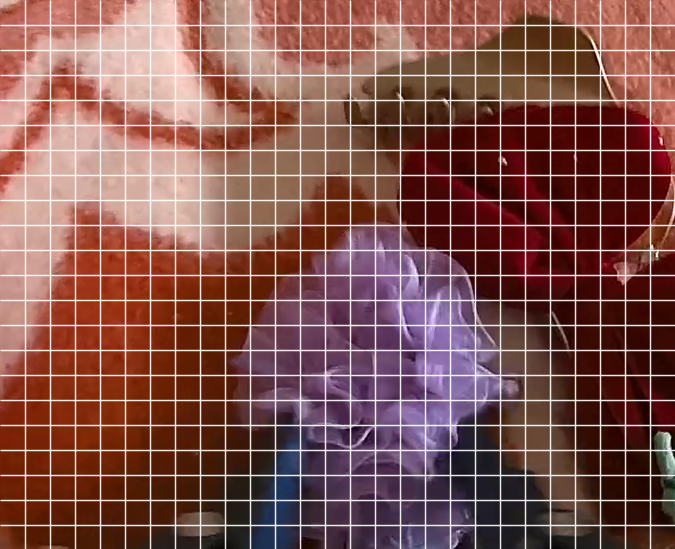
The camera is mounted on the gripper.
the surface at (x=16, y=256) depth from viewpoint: 14 cm
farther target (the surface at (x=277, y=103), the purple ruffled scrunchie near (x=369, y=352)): The surface at (x=277, y=103)
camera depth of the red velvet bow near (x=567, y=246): 13 cm
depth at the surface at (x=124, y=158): 17 cm
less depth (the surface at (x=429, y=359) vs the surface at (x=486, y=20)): The surface at (x=429, y=359)
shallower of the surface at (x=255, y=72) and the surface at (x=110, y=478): The surface at (x=110, y=478)
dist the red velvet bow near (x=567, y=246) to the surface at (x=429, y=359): 6 cm
